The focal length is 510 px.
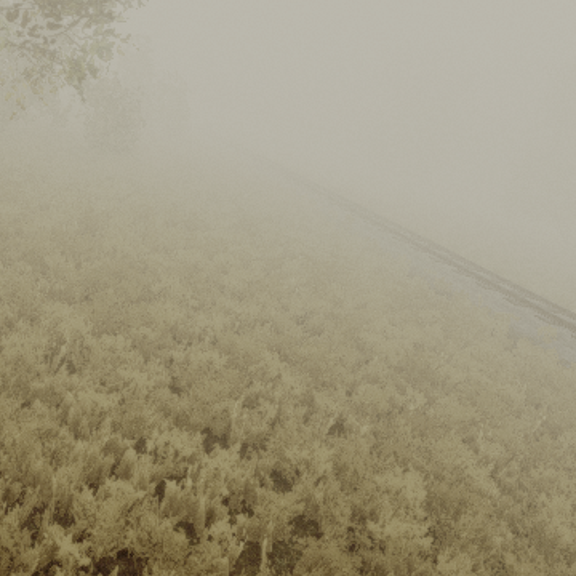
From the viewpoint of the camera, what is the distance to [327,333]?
1015 cm

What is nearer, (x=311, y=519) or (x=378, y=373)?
(x=311, y=519)

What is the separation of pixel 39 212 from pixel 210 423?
8015 millimetres

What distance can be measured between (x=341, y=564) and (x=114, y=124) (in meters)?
20.1

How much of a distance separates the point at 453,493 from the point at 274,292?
5273mm

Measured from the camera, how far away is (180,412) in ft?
21.7

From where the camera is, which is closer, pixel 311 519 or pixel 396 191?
pixel 311 519

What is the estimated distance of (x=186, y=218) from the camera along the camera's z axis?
50.3 ft

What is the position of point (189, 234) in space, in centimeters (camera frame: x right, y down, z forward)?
(-279, -155, 1404)

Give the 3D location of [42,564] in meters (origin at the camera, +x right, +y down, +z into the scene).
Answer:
(-2.04, 2.21, 4.40)

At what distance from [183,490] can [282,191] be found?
23.2m

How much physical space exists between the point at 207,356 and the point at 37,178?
981 centimetres

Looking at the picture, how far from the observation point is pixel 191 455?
609 cm

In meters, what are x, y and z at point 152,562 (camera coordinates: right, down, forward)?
(-1.14, 2.18, 4.51)

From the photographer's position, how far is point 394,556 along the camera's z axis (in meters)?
5.70

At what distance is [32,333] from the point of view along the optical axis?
680cm

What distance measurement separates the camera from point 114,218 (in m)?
13.2

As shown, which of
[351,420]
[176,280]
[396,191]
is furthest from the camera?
[396,191]

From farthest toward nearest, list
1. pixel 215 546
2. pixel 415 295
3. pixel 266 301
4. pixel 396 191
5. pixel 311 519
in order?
pixel 396 191
pixel 415 295
pixel 266 301
pixel 311 519
pixel 215 546

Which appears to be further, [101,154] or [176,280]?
[101,154]
